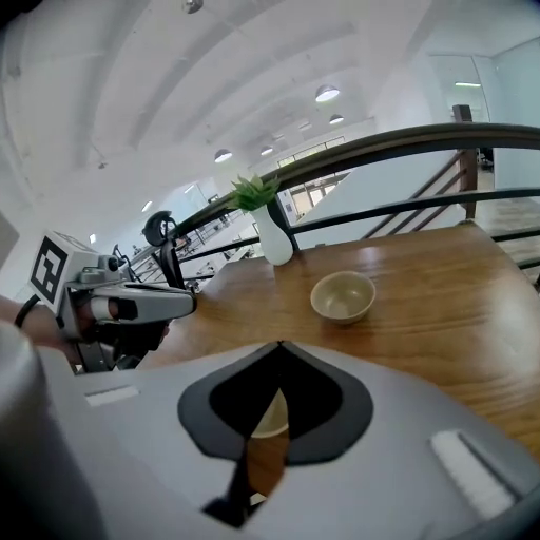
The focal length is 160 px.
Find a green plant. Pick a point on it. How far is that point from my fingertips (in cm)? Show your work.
Where the fingertips would meet: pixel (273, 340), depth ≈ 10.7 cm
Green plant: pixel (251, 194), depth ≈ 41.8 cm
Ahead = object depth - fingertip depth = 41.8 - 10.7 = 31.1 cm
Right of the fingertips ≈ -8.1 cm
Down from the fingertips ≈ -24.8 cm
Straight-line distance = √(ahead² + right² + down²) = √(31.1² + (-8.1)² + (-24.8)²) = 40.6 cm
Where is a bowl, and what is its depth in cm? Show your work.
Pixel: (343, 296)
Edges: (323, 316), (364, 275)
Apparent size = √((364 - 323)² + (316 - 275)²) = 58 px
Real size ≈ 11.6 cm
Depth = focal length · real size / apparent size = 160 · 11.6 / 58 = 32.0 cm
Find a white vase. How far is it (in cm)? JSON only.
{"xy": [277, 248], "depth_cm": 52.8}
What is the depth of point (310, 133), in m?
5.059
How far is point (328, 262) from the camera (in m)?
0.463
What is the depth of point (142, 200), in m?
3.624
